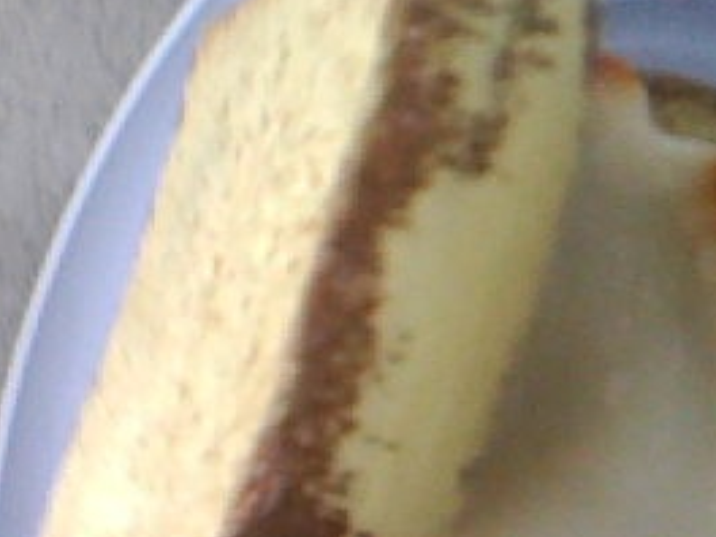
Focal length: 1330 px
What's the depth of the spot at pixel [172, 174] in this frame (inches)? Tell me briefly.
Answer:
Depth: 7.4 inches.
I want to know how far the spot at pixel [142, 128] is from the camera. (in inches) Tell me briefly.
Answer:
About 10.6 inches from the camera.
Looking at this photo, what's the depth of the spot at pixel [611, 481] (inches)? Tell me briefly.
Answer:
6.2 inches from the camera.
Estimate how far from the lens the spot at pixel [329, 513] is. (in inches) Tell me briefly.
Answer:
About 4.5 inches.
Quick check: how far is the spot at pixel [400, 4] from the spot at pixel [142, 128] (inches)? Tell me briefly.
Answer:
Close to 6.3 inches.
